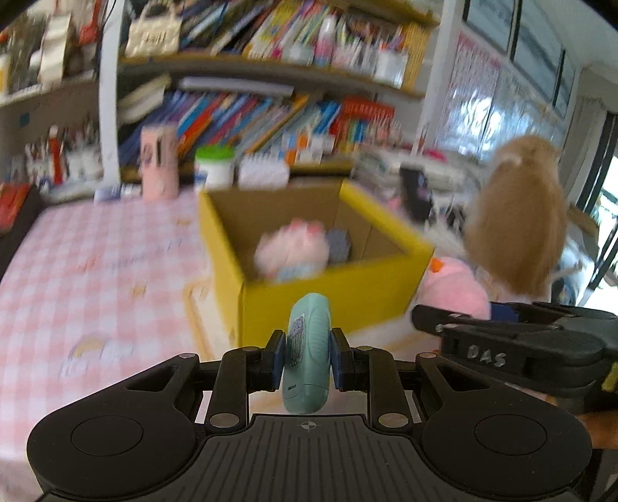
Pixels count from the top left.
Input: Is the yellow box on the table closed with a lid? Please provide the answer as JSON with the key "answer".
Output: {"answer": "no"}
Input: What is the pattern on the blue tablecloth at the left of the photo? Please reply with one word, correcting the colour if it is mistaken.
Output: Pink
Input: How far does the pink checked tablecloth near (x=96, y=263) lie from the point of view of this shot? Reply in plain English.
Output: Roughly 37.6 centimetres.
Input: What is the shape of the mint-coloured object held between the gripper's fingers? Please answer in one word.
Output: Oblong
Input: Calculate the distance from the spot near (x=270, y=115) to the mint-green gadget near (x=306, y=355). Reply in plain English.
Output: Straight line: 76.0 centimetres.
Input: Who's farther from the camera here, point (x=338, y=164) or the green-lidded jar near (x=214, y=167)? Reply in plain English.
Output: I'd go with point (x=338, y=164).
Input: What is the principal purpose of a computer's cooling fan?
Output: To prevent overheating
